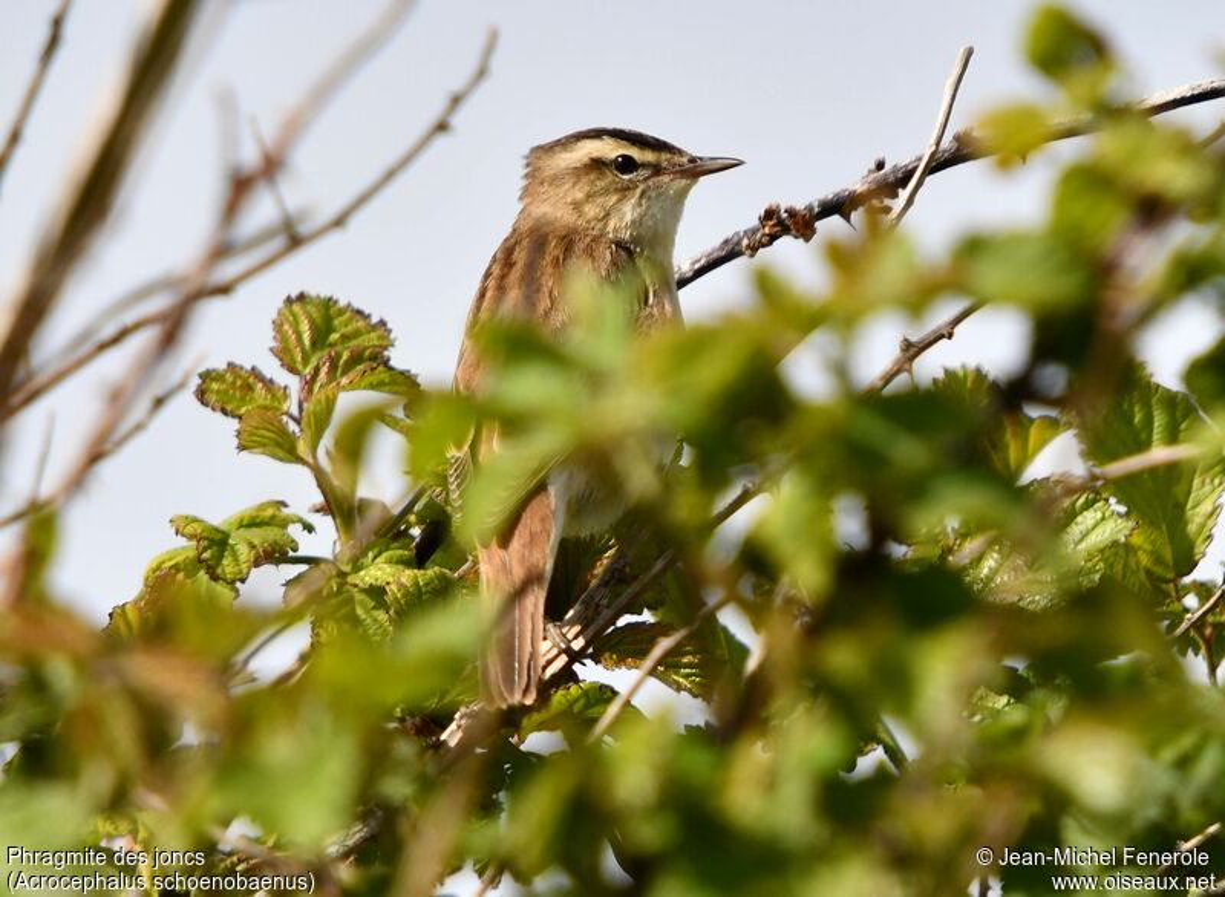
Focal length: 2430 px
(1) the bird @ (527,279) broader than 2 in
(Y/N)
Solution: N
